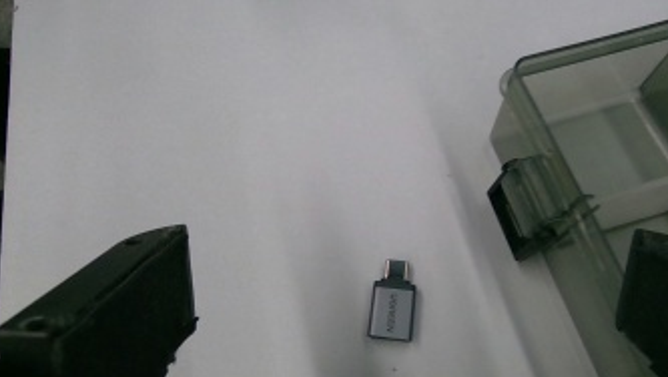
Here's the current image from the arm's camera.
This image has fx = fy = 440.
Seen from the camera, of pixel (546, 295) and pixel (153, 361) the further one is pixel (546, 295).
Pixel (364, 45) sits 0.195 m from the camera.
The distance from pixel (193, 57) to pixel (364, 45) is 0.077 m.
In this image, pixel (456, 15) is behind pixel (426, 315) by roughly 0.052 m.
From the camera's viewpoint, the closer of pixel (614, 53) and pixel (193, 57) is pixel (614, 53).
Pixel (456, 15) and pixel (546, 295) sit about 0.128 m from each other.
